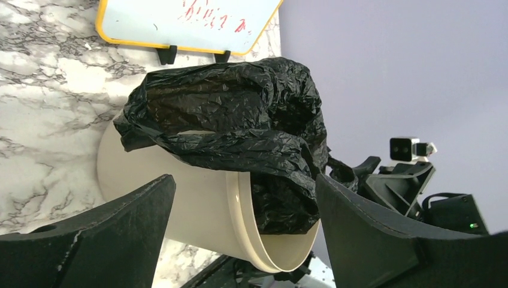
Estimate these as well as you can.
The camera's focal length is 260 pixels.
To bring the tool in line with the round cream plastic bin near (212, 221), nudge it left.
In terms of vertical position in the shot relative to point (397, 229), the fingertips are further up.
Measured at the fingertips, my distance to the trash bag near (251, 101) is 7.9 cm.
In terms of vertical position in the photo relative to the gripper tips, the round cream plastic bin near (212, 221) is further down.
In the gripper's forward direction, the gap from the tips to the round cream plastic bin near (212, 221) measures 1.8 cm.
